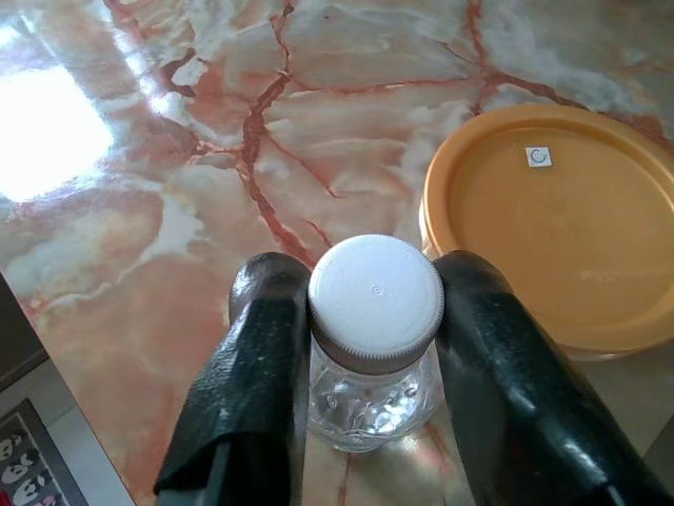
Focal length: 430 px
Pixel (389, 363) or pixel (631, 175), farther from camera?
pixel (631, 175)
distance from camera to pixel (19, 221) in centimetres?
~25.6cm
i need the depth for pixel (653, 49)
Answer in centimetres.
~33.2cm
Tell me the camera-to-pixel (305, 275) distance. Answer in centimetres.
~9.3cm
